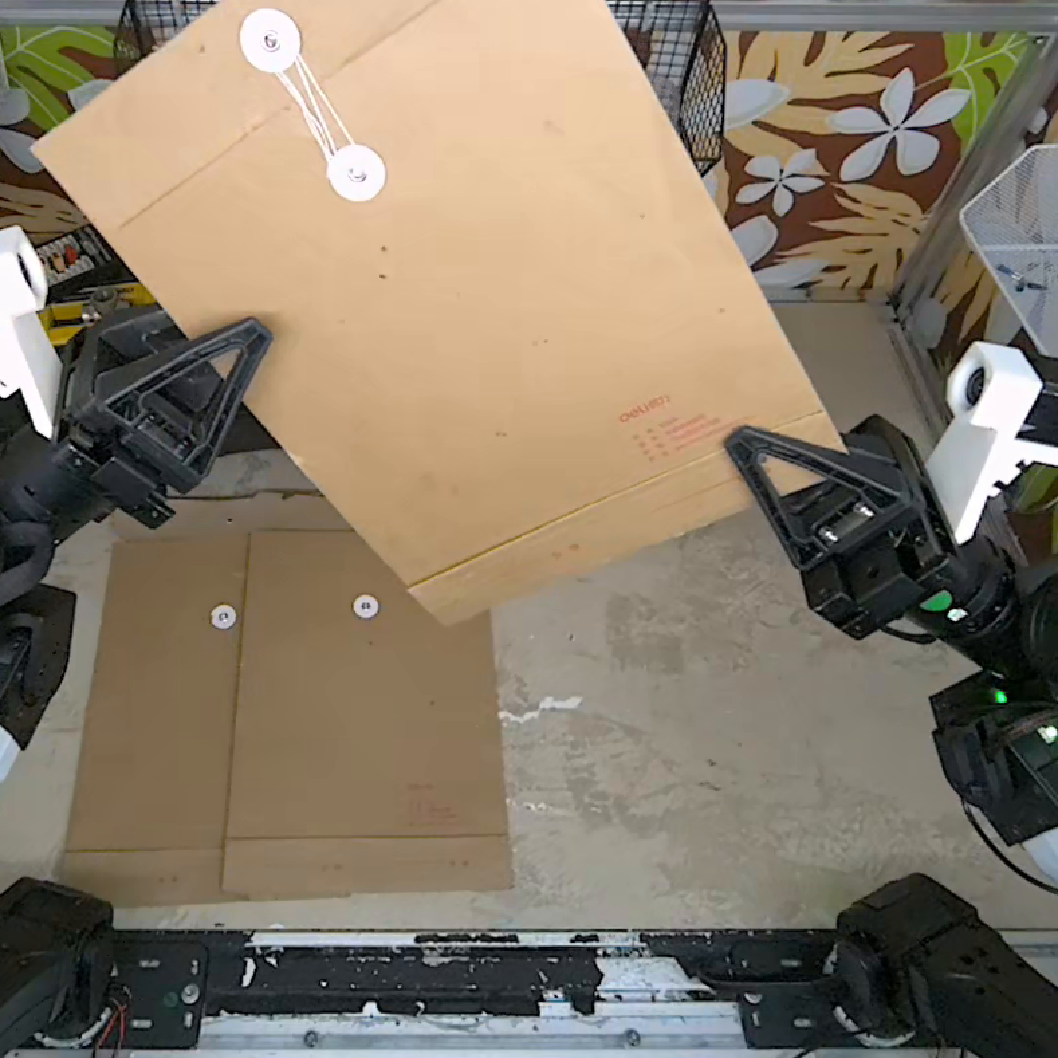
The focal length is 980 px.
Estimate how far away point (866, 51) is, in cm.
100.9
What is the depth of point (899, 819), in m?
0.843
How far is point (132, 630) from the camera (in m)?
0.947
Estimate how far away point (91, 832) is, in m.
0.835
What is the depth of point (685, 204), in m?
0.412
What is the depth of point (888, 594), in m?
0.462
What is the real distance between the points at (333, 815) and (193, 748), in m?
0.139
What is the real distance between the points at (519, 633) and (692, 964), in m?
0.303
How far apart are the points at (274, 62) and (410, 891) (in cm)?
68.9
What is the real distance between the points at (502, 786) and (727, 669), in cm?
24.4
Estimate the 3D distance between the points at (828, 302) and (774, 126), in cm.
27.8
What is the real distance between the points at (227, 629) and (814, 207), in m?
0.824
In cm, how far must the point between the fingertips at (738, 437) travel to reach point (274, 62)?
27.4
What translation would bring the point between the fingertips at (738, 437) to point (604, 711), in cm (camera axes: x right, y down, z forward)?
3.0, 27.1, 43.2
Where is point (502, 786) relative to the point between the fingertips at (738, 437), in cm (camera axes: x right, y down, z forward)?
-6.8, 32.4, 39.2
